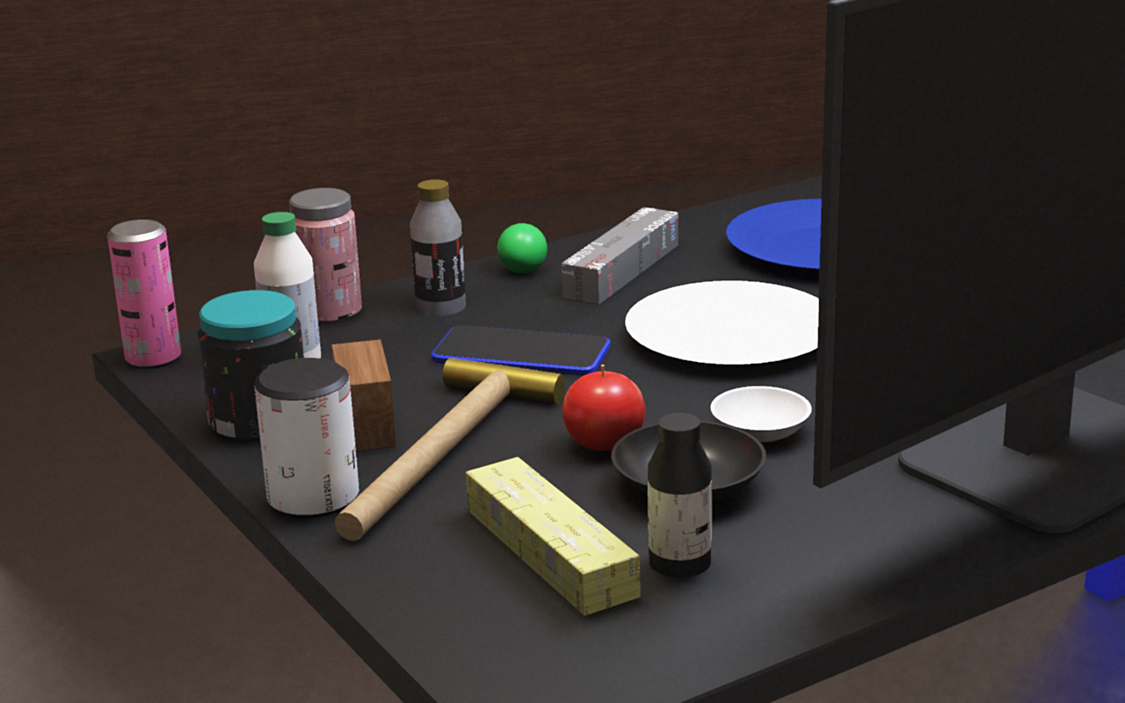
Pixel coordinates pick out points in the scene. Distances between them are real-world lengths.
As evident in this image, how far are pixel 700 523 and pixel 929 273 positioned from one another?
245 millimetres

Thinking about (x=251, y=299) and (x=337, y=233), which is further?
(x=337, y=233)

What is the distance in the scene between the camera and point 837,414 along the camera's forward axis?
126.2 cm

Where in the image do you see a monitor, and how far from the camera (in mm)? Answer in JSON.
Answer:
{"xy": [974, 250], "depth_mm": 1307}

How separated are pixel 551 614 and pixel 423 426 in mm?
331

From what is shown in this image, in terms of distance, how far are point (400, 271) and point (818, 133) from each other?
4.518 ft

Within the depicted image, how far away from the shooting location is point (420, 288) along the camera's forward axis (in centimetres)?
178.6

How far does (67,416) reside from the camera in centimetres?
375.5

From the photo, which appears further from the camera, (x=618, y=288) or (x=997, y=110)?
(x=618, y=288)

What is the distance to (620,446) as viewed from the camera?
145.8 centimetres

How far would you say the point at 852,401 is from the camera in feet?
4.16

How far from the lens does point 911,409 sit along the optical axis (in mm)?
1317

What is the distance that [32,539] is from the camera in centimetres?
328.0

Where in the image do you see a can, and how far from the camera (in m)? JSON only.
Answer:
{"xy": [144, 293], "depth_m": 1.658}

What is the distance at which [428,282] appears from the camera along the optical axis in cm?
177.8

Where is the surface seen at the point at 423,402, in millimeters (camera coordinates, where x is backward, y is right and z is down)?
(-1607, -126, 46)

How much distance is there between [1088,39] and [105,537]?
238.3 cm

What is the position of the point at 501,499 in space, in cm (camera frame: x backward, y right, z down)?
(-136.0, -4.7, 11.3)

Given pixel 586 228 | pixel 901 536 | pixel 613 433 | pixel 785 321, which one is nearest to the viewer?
pixel 901 536
